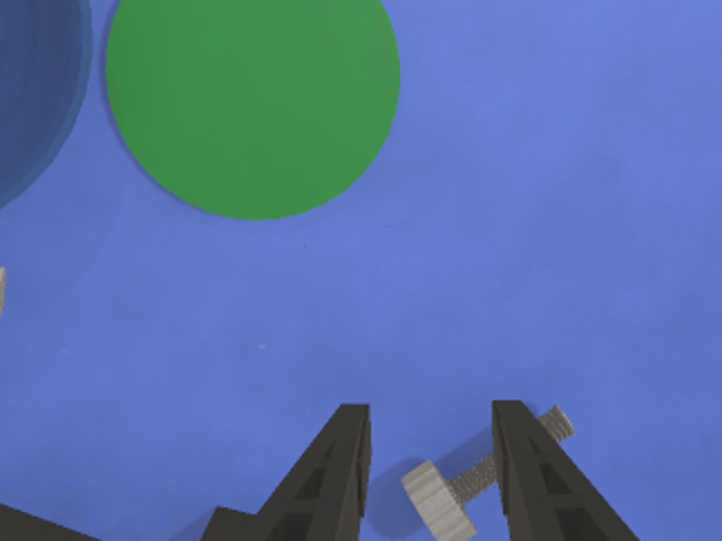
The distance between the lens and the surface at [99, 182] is 30.1 centimetres.
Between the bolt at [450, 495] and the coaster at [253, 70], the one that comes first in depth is the coaster.
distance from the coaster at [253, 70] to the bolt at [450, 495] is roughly 19.0 centimetres
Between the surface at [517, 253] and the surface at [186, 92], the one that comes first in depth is the surface at [186, 92].
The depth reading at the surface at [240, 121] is 30.2 centimetres.
